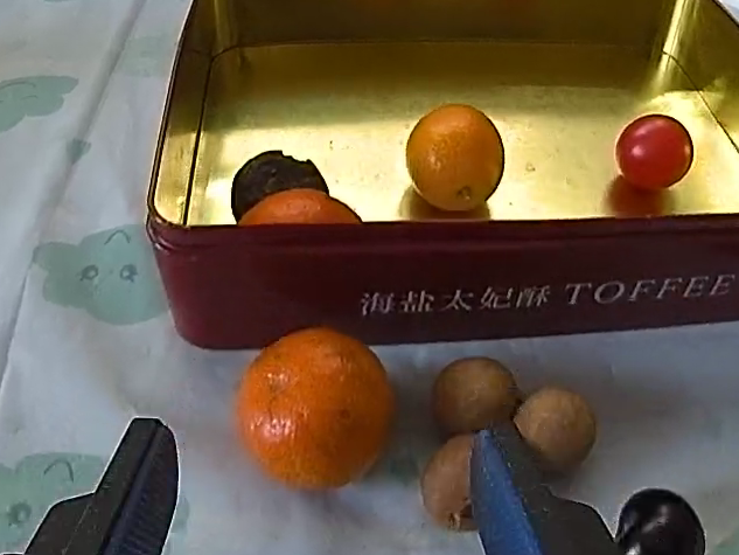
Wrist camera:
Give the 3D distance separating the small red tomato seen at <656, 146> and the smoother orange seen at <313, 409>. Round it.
17cm
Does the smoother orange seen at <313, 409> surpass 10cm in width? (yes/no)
no
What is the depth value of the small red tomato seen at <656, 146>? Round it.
25cm
